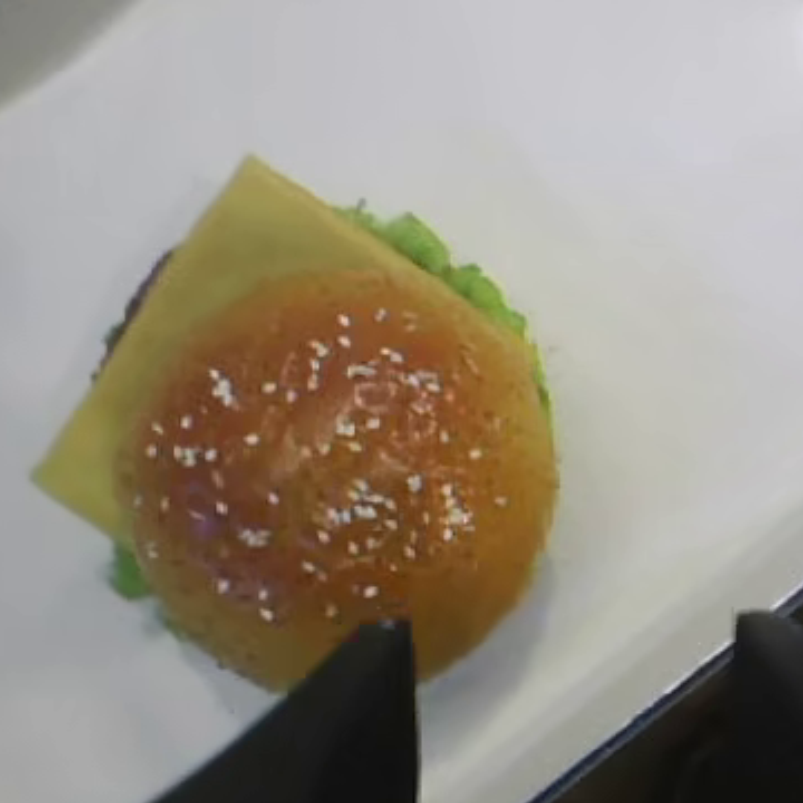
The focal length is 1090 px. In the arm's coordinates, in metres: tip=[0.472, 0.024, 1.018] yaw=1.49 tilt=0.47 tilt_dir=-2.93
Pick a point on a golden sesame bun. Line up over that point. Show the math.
Golden sesame bun: at (337, 478)
Spot straight below the gripper: (649, 640)
Offset right in the picture: about -0.056 m
Offset up in the picture: about 0.037 m
Picture right, in the arm's axes = (cos(yaw), sin(yaw)) = (cos(1.49), sin(1.49)) = (0.081, 0.997)
Picture up, in the arm's axes = (-sin(yaw), cos(yaw)) = (-0.997, 0.081)
Move = offset right * picture right + offset up * picture up = -0.056 * (0.081, 0.997) + 0.037 * (-0.997, 0.081) = (-0.041, -0.053) m
Goal = tip + move = (0.472, 0.024) + (-0.041, -0.053) = (0.431, -0.029) m
Distance to move = sqrt((-0.041)^2 + (-0.053)^2) = 0.067 m
Already lined up (within 0.02 m)? 0.067 >= 0.02, so no
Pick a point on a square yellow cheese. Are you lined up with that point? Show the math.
Square yellow cheese: at (179, 293)
Spot straight below the gripper: (649, 640)
Offset right in the picture: about -0.101 m
Offset up in the picture: about 0.081 m
Picture right, in the arm's axes = (cos(yaw), sin(yaw)) = (cos(1.49), sin(1.49)) = (0.081, 0.997)
Picture up, in the arm's axes = (-sin(yaw), cos(yaw)) = (-0.997, 0.081)
Move = offset right * picture right + offset up * picture up = -0.101 * (0.081, 0.997) + 0.081 * (-0.997, 0.081) = (-0.089, -0.094) m
Goal = tip + move = (0.472, 0.024) + (-0.089, -0.094) = (0.383, -0.070) m
Distance to move = sqrt((-0.089)^2 + (-0.094)^2) = 0.129 m
Lined up (within 0.02 m)? 0.129 >= 0.02, so no
